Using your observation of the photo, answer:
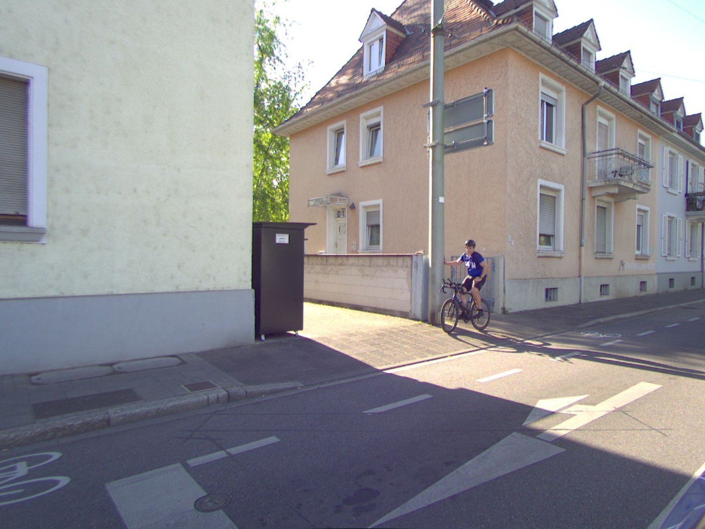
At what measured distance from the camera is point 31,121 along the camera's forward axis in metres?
5.40

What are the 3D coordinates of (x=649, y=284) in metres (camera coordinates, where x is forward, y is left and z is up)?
(19.27, -13.25, -0.89)

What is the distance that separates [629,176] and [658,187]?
6.83 meters

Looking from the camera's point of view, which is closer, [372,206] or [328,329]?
[328,329]

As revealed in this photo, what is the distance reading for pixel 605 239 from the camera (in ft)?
54.5

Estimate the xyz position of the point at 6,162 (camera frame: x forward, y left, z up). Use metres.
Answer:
(5.38, 4.19, 1.19)

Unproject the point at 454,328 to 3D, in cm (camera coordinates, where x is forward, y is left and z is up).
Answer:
(899, -212, -126)

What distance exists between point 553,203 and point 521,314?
4.62 m

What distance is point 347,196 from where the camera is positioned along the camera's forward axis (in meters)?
17.5

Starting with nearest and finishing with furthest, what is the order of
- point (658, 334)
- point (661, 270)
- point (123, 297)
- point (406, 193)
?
point (123, 297), point (658, 334), point (406, 193), point (661, 270)

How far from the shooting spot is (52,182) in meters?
5.54

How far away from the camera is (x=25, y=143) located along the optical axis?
5.48 metres

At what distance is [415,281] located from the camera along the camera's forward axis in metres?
10.0

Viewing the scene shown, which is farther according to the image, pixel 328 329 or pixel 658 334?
pixel 658 334

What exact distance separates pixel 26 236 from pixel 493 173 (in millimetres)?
10817

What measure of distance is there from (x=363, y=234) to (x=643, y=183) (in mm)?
10442

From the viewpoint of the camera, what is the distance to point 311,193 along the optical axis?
64.2 ft

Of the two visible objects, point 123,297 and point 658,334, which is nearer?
point 123,297

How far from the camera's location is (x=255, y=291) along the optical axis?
7508 millimetres

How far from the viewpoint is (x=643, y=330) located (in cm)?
963

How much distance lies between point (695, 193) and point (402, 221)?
60.8 ft

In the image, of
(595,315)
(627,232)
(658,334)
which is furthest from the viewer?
(627,232)

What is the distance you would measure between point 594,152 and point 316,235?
36.8 feet
